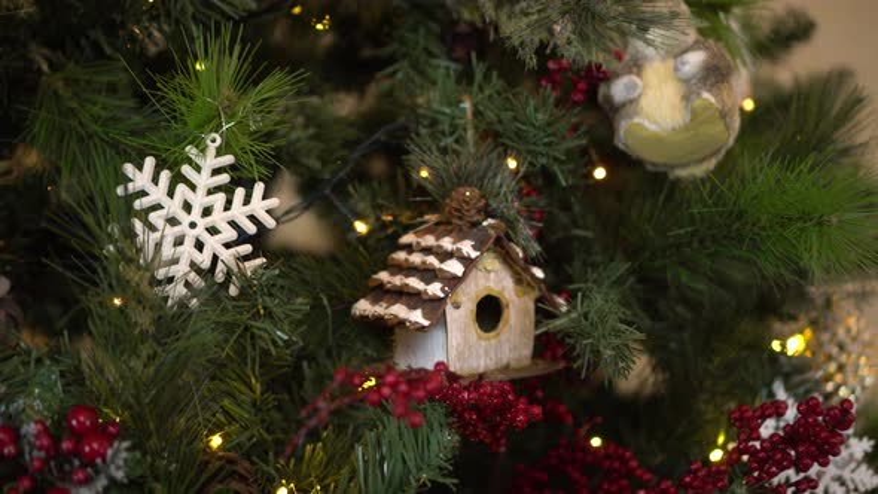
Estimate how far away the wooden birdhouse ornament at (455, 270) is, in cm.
67.6
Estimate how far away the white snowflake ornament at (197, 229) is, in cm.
60.9
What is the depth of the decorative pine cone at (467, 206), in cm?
67.6
